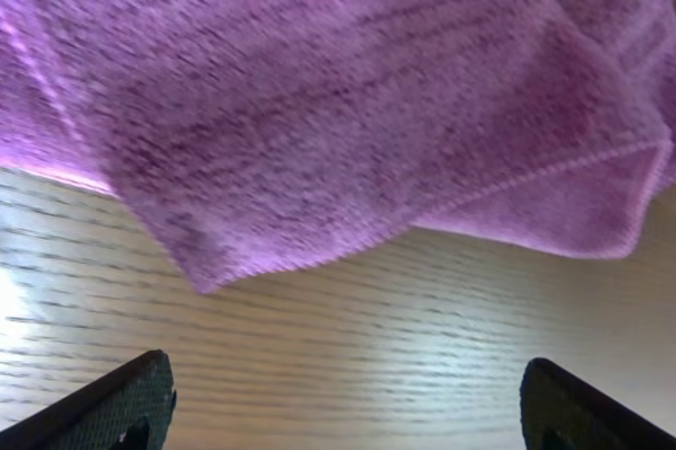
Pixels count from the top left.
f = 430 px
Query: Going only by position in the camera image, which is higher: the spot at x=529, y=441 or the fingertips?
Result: The fingertips are higher in the camera image.
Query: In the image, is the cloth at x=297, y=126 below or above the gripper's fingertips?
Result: In the image, the cloth at x=297, y=126 is above the gripper's fingertips.
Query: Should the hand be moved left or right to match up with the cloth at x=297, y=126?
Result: Looks like left.
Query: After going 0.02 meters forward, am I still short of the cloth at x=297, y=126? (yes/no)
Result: Yes
